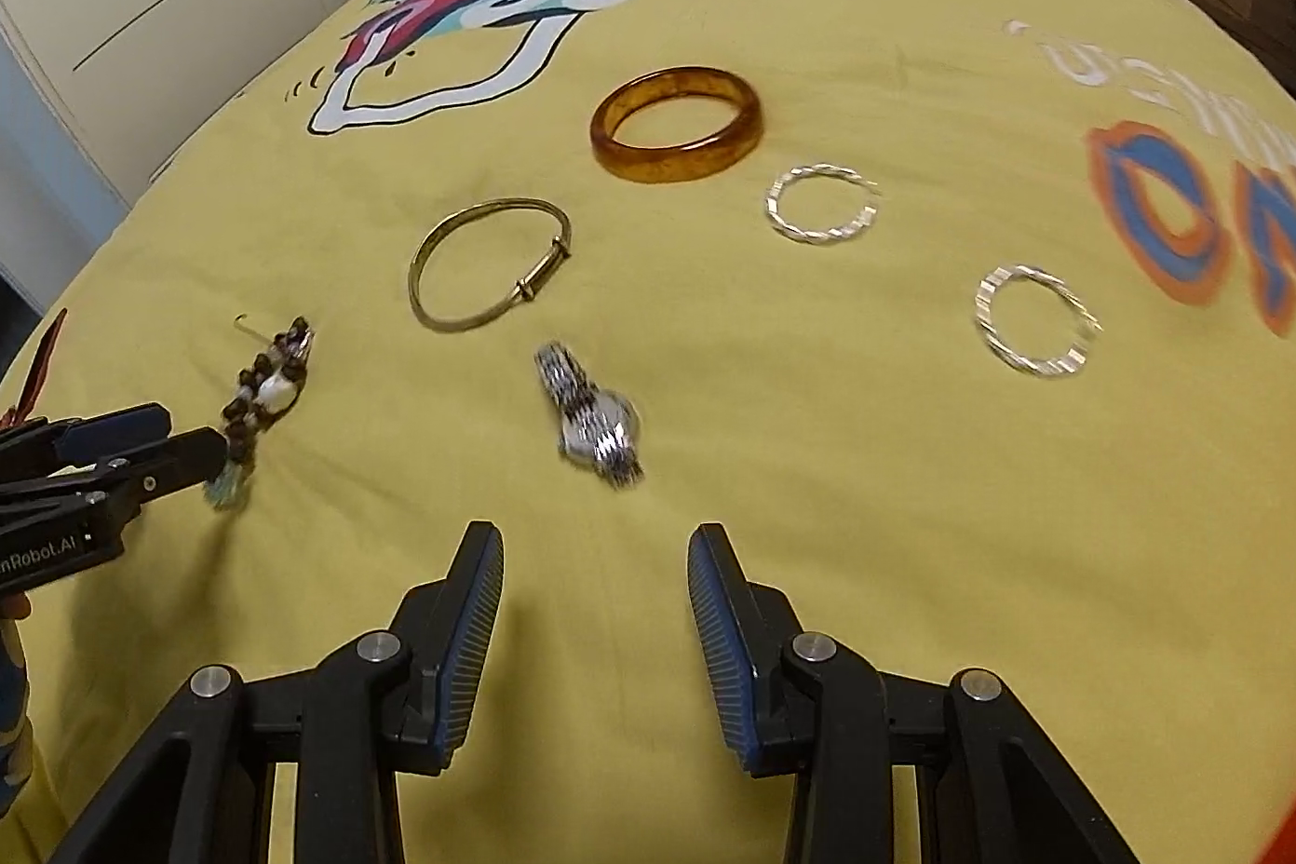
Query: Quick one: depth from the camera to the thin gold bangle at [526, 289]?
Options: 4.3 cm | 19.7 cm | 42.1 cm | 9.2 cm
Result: 19.7 cm
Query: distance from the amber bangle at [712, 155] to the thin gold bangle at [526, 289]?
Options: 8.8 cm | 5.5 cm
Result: 8.8 cm
